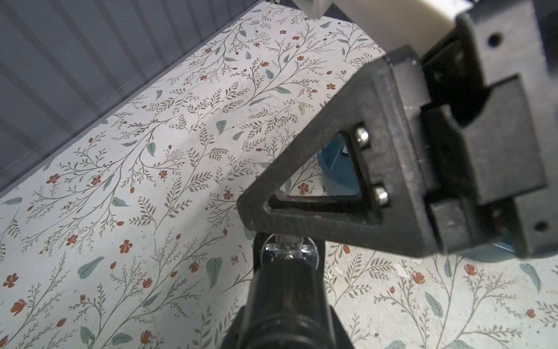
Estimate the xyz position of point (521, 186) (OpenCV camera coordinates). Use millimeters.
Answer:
(63, 3, 58)

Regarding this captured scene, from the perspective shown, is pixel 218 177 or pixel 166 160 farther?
pixel 166 160

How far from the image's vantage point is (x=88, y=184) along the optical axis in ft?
1.194

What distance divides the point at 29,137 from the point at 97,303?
32.3cm

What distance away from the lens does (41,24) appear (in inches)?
14.53

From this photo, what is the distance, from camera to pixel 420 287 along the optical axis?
24.0 centimetres

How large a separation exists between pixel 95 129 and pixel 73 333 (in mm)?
316

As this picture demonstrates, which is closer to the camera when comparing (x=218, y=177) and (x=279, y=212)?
(x=279, y=212)

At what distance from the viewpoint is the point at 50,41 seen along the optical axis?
1.260 ft

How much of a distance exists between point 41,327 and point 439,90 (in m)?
0.413

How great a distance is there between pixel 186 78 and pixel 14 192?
12.93 inches

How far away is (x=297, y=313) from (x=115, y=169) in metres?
0.413

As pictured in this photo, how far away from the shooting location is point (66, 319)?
0.856 ft

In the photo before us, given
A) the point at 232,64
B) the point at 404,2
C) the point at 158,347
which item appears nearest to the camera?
the point at 404,2

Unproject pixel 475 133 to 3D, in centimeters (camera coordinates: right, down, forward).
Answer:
(5.1, -1.0, 6.0)

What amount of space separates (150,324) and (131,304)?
34mm

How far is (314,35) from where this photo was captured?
52.7 cm

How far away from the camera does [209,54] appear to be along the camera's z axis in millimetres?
530

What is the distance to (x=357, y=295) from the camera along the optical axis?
0.795ft

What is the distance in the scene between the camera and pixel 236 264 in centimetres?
27.4

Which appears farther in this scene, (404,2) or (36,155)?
(36,155)

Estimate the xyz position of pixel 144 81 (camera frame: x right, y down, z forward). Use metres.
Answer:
(-0.293, -0.189, 0.524)

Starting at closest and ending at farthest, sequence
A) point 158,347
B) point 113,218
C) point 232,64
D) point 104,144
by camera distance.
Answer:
1. point 158,347
2. point 113,218
3. point 104,144
4. point 232,64
